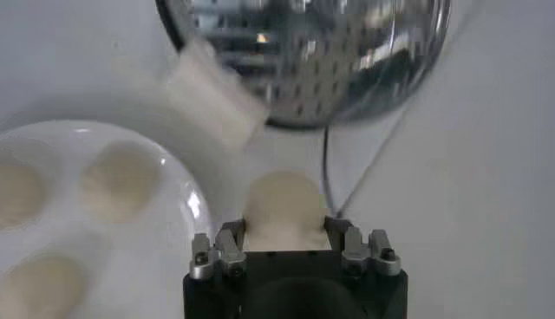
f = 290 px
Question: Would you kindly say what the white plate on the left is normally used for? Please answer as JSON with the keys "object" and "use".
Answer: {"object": "white plate", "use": "holding or serving food"}

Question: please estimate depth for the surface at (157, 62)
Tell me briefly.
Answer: The depth is 39.5 centimeters.

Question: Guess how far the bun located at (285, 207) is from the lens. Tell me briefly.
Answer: About 23.5 centimeters.

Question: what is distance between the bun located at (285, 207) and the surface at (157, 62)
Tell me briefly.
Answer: Estimated: 29.6 centimeters.

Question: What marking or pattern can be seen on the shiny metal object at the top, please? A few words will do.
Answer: Rows of small holes

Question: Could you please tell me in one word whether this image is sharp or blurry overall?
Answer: Blurry

